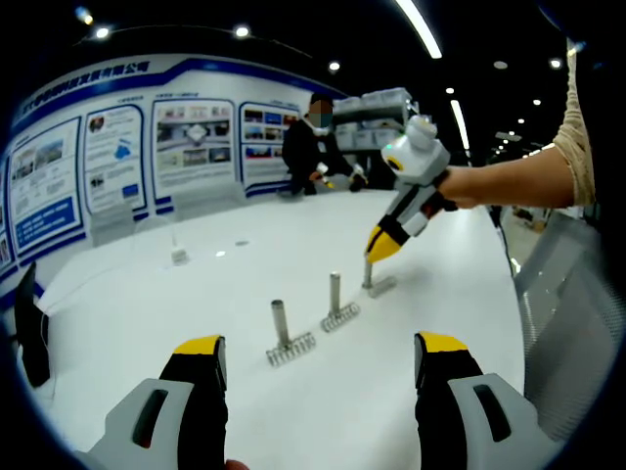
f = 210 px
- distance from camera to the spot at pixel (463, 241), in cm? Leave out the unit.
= 46.6
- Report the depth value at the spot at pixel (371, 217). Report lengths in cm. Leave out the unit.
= 73.4
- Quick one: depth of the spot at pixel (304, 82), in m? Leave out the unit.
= 2.350
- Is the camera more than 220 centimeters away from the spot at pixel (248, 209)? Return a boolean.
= false
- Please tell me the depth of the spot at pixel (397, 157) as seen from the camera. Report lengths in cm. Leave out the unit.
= 22.9
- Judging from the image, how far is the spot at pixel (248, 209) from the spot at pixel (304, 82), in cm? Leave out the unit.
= 248.1
